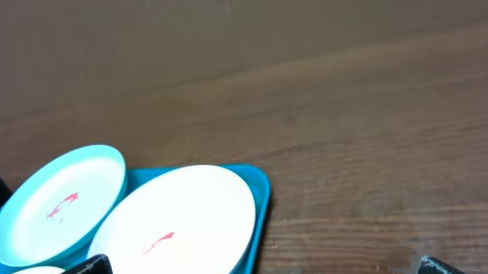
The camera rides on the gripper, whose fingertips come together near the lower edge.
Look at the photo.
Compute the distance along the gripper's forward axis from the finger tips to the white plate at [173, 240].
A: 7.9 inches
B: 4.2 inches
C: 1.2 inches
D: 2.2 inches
A
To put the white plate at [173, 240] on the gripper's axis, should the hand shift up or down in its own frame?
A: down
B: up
A
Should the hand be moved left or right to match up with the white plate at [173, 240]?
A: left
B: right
A
